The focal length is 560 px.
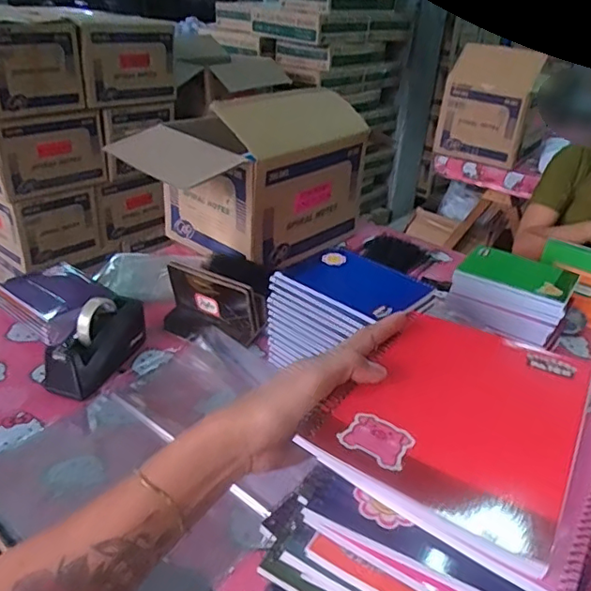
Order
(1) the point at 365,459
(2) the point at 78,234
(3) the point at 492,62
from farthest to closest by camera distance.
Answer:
(2) the point at 78,234
(3) the point at 492,62
(1) the point at 365,459

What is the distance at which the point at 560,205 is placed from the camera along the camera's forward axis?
1.471 metres

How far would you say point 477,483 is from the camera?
0.325 meters

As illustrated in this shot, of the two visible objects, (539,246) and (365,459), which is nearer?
(365,459)

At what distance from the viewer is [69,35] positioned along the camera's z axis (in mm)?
2268

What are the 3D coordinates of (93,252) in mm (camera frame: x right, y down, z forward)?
(-989, -209, 2717)

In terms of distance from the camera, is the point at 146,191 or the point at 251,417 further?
the point at 146,191

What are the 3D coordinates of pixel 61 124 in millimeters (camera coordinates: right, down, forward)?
(-990, -724, 2349)

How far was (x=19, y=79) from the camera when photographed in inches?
85.42

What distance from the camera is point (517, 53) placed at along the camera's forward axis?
2.208 meters

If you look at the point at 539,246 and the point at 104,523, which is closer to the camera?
the point at 104,523

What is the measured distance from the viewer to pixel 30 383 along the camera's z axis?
1.003 meters

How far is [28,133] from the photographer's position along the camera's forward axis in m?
2.252

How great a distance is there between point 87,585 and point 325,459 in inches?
6.52

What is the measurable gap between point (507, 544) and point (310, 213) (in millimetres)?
1209

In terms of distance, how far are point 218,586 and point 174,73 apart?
97.34 inches

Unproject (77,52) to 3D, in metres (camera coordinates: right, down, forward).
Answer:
(-0.914, -1.020, 2.327)

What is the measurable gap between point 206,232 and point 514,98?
151.6 centimetres

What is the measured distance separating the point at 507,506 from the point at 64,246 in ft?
8.441

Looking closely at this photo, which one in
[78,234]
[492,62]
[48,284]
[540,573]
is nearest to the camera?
[540,573]

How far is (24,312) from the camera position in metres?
1.158

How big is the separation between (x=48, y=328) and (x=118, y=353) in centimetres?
16.7

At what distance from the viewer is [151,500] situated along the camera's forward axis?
36.4 centimetres
